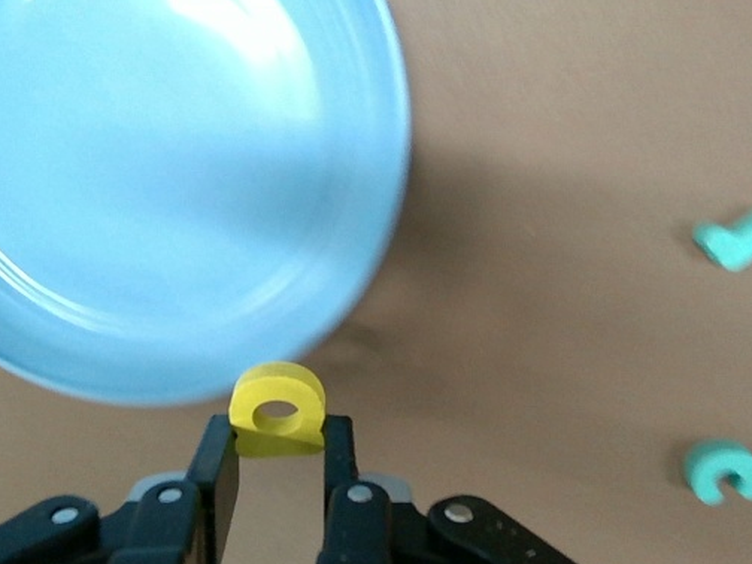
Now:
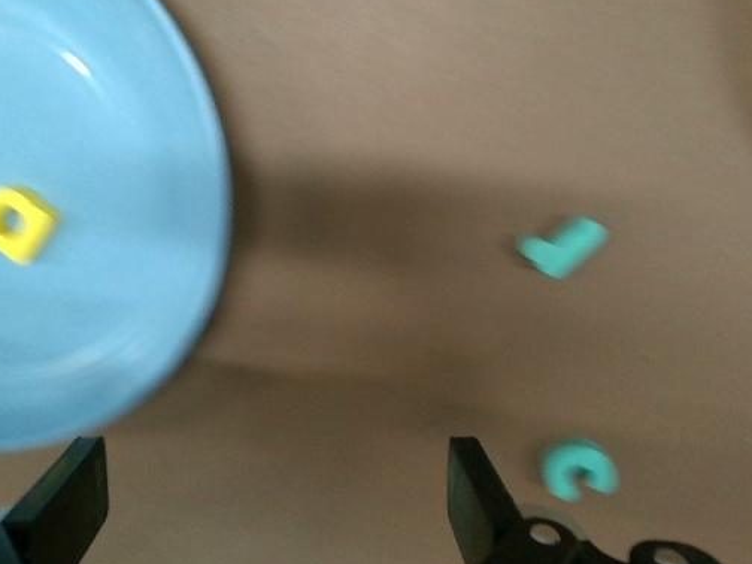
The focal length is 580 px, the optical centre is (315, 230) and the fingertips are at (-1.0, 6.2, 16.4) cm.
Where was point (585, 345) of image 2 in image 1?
out of view
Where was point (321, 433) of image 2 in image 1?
[456, 415]
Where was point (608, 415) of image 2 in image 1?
out of view
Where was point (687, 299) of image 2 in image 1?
out of view
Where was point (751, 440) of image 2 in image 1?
out of view
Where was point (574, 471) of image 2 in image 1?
[722, 475]
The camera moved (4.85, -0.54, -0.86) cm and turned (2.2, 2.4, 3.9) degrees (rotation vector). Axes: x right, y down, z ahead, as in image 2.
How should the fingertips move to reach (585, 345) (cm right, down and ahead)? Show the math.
In image 1: out of view, so can't triangulate
Depth ≈ 21.9 cm
Right of the camera = (x − centre x) × depth ÷ focal length = (585 − 315) × 21.9 ÷ 580 = 10.2 cm
Down from the camera = (y − centre y) × depth ÷ focal length = (345 − 230) × 21.9 ÷ 580 = 4.3 cm
Offset = (right, down, depth) − fingertips = (10.2, 4.3, 21.9) − (-1.0, 6.2, 16.4) = (11.2, -1.9, 5.5) cm
Between the fingers? no
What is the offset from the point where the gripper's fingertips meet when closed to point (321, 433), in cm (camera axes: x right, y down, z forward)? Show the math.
In image 1: (456, 415)
Lens distortion: small
Corrected for the turn = (456, 415) rotated by (-2.2, -2.4, -3.9) degrees = (445, 429)
Disparity in x = 445 − 321 = 124 px
Pixels from centre = 445 − 315 = 130 px
Depth = (focal length × move right − pixels from centre × move ahead) ÷ disparity = (580 × 4.85 − 130 × (-0.86)) ÷ 124 = (2813 − (-111.8)) ÷ 124 = 2924.8 ÷ 124 = 23.6 cm
Right of the camera = (x − centre x) × depth ÷ focal length = (321 − 315) × 23.6 ÷ 580 = 0.2 cm
Down from the camera = (y − centre y) × depth ÷ focal length = (433 − 230) × 23.6 ÷ 580 = 8.3 cm
Offset = (right, down, depth) − fingertips = (0.2, 8.3, 23.6) − (-1.0, 6.2, 16.4) = (1.2, 2.1, 7.2) cm
Between the fingers? no
